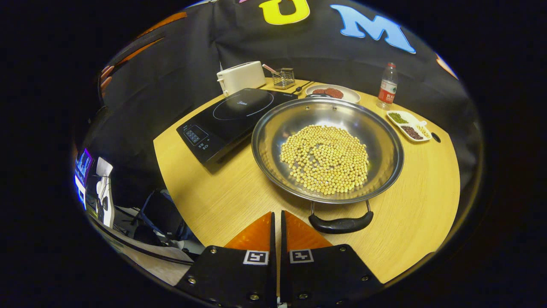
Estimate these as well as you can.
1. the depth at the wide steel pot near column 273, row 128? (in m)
approximately 0.277 m
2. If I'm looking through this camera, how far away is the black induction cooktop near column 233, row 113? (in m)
approximately 0.346 m
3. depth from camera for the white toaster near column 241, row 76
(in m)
approximately 0.475 m
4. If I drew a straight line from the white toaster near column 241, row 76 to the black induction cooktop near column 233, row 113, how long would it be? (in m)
approximately 0.286 m
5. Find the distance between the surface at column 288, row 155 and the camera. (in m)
approximately 0.264 m
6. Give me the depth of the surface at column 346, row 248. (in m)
approximately 0.061 m
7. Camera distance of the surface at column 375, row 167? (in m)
approximately 0.202 m
